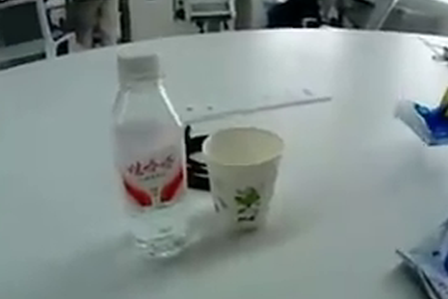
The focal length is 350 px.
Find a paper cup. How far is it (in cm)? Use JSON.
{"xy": [243, 182], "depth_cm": 29.3}
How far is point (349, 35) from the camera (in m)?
1.16
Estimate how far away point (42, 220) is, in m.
0.33
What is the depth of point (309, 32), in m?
1.13
